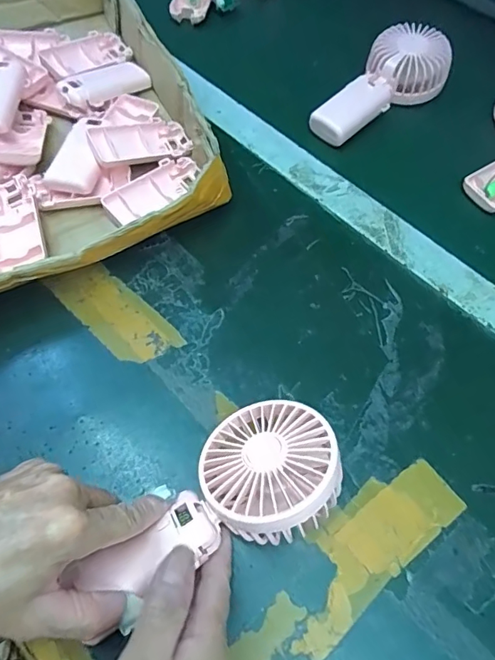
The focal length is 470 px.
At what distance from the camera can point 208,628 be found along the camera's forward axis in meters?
0.232

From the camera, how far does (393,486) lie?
0.339 metres

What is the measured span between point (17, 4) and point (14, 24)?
0.021 meters

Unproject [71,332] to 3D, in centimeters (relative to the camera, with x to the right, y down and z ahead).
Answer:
(-14.5, 0.2, 38.9)

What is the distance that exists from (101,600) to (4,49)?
54.6 cm

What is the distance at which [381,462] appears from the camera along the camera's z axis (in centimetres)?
34.6

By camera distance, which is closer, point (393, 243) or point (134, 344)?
point (134, 344)

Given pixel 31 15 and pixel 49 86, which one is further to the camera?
pixel 31 15

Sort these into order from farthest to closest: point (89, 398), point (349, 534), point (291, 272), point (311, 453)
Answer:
point (291, 272)
point (89, 398)
point (349, 534)
point (311, 453)

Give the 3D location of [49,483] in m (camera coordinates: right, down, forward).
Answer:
(-0.100, 0.077, 0.239)

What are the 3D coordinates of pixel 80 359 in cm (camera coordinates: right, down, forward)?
(-13.3, 2.4, 37.8)

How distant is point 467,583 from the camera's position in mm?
314

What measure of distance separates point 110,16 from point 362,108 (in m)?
0.323

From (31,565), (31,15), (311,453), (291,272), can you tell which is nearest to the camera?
(31,565)

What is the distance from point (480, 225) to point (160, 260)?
31.2 cm

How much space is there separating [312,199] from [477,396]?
23.2 centimetres

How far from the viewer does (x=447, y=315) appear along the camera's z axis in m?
0.406

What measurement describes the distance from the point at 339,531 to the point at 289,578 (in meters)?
0.045

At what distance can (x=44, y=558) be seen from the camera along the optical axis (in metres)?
0.217

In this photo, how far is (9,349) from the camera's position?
385 millimetres

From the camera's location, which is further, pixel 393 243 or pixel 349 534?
pixel 393 243

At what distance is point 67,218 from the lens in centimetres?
43.0

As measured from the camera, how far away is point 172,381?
1.211 feet
